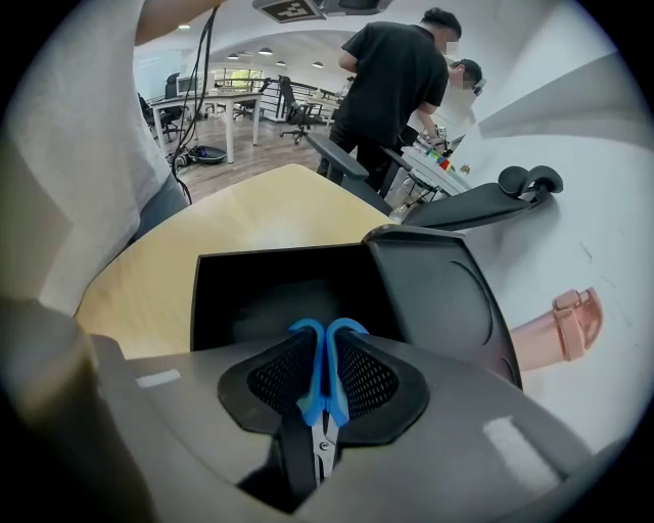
Prompt: I'm wondering how far the spot at <234, 154> is from the open container at pixel <255, 296>. Answer in mm. Roughly is fine.
Response: 2348 millimeters

Prompt: Which one's nearer, the spot at <193, 235> or the spot at <426, 249>?
Response: The spot at <426, 249>

Prompt: how far between the spot at <447, 248> and the spot at <276, 232>
Answer in mm. Roughly is fine.
Response: 193 millimeters

